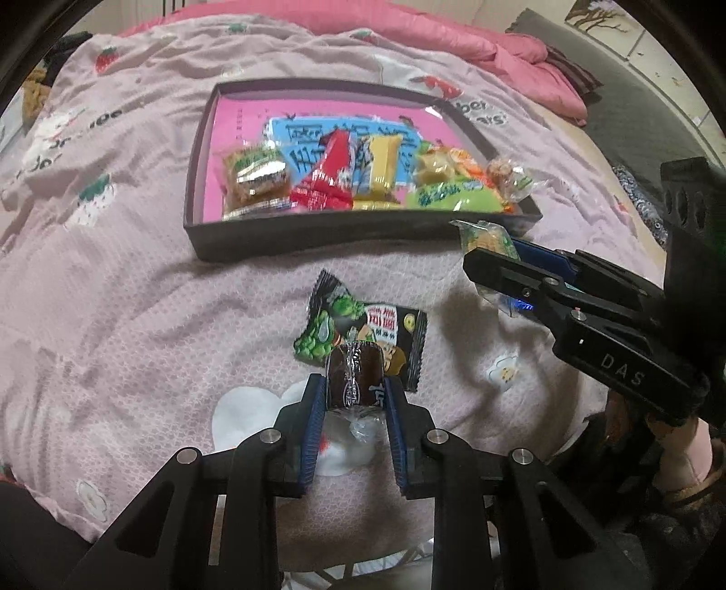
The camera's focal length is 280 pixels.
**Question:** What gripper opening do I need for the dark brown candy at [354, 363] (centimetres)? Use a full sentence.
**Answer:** Measured across, the dark brown candy at [354, 363] comes to 2.3 cm.

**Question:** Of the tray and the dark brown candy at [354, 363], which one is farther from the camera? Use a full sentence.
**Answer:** Comparing the tray and the dark brown candy at [354, 363], the more distant object is the tray.

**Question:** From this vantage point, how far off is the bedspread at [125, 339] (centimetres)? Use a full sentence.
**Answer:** From where the picture was taken, the bedspread at [125, 339] is about 11.7 cm away.

